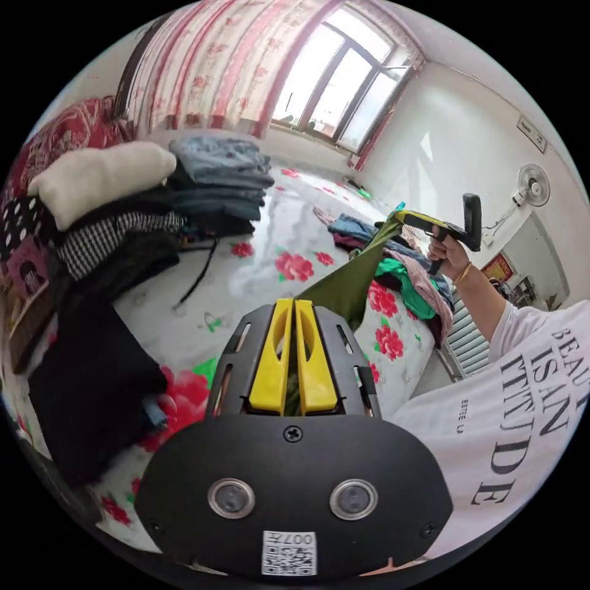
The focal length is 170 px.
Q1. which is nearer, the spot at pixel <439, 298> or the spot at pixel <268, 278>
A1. The spot at pixel <268, 278>.

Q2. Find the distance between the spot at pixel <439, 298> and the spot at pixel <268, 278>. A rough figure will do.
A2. 75 cm.

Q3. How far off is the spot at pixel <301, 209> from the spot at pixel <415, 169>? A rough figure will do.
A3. 184 cm.

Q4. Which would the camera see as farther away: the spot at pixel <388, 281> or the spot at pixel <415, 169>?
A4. The spot at pixel <415, 169>.

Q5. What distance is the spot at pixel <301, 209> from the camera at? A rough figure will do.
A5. 88 cm.

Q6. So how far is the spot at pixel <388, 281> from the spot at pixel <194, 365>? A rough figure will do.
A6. 78 cm.

